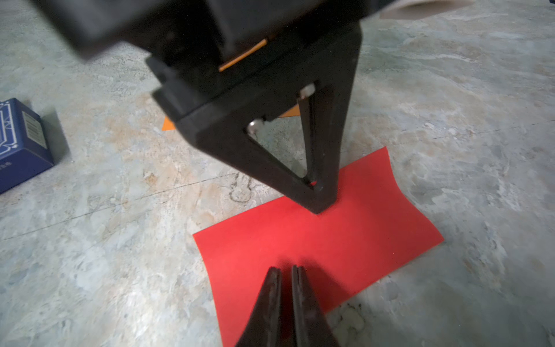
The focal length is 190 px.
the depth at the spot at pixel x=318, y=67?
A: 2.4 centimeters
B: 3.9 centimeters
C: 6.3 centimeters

C

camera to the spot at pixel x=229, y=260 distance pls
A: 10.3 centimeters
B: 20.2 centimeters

A

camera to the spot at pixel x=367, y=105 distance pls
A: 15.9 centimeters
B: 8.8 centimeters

A

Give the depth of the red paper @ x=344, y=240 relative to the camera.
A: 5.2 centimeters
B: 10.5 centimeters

B

